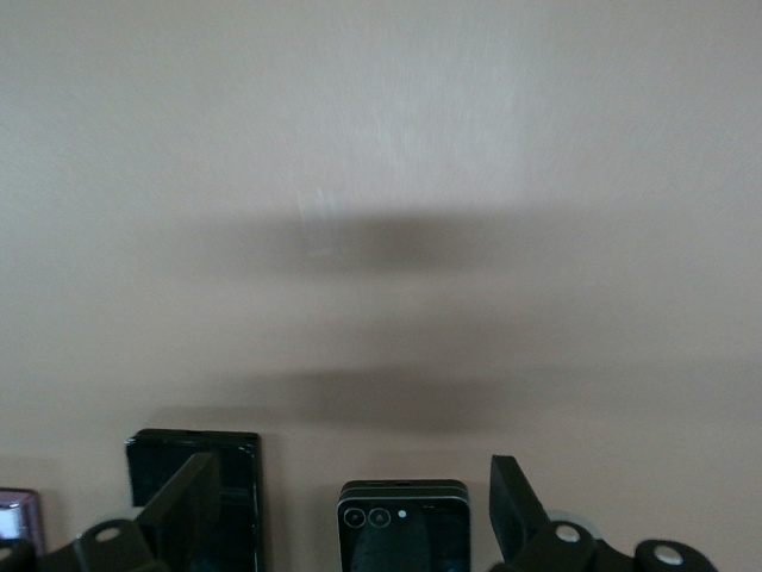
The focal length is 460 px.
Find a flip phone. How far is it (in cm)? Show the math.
Position in the image: (405, 529)
Edges: (338, 525), (469, 525)
Span in the image = 469 − 338 = 131 px
Physical span ≈ 6.9 cm
Distance from the camera = focal length × physical span ÷ span in the image = 460 × 6.9 ÷ 131 = 24.2 cm
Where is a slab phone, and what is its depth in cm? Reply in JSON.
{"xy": [238, 499], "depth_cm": 25.1}
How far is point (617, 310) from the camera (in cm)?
22.9
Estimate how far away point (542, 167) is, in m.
0.215
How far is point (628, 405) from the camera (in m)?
0.241
